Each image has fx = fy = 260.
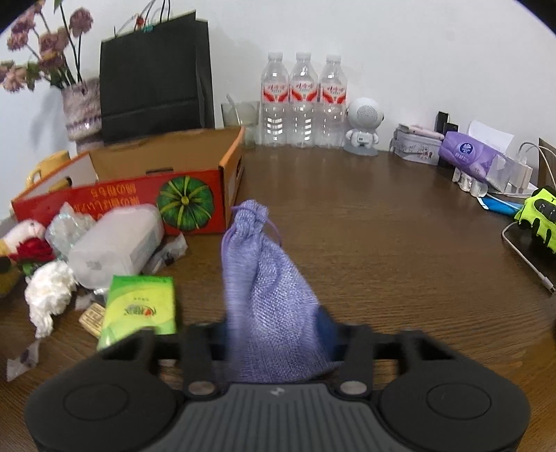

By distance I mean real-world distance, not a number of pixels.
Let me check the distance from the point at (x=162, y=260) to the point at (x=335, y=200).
22.1 cm
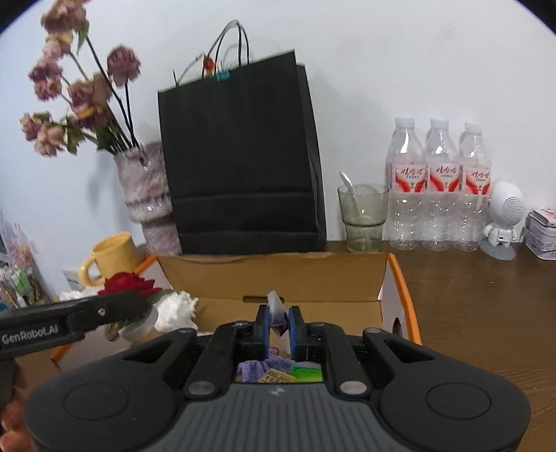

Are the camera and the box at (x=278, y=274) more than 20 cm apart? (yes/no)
yes
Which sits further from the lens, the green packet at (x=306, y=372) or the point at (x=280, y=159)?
the point at (x=280, y=159)
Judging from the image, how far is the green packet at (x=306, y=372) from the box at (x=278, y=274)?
14.4 cm
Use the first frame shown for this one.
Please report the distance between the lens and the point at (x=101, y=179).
42.2 cm
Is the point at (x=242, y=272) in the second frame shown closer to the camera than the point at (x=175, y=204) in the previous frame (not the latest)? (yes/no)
no
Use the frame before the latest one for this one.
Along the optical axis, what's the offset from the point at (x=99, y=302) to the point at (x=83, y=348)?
-2.7 cm
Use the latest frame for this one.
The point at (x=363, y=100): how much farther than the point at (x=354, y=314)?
7.0 cm
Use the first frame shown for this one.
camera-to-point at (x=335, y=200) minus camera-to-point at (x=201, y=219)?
8.0 cm
